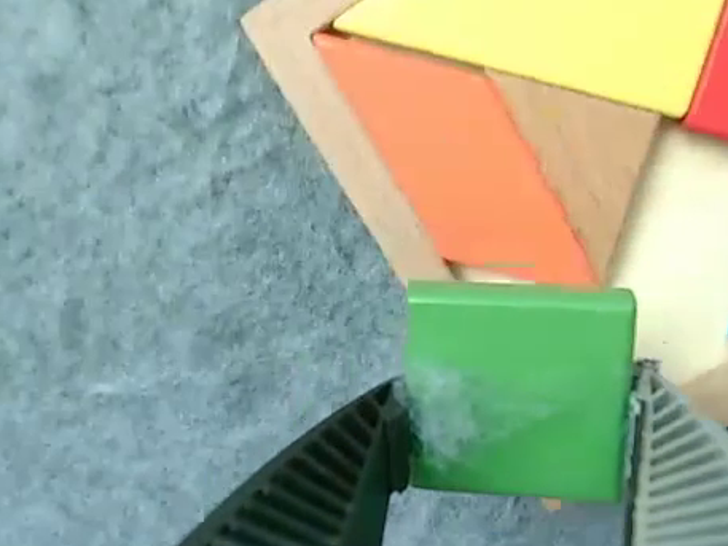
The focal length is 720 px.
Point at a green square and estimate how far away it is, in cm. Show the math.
Pixel: (516, 368)
Edges: (406, 384), (628, 395)
Size in the image = √((628 − 406)² + (395 − 384)²) = 222 px
True size ≈ 3.6 cm
Depth = focal length × true size ÷ size in the image = 720 × 3.6 ÷ 222 = 11.7 cm
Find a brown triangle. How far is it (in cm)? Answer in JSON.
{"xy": [588, 140], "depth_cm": 14.0}
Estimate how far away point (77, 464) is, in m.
0.18
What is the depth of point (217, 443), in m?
0.17
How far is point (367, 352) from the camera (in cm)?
16.4
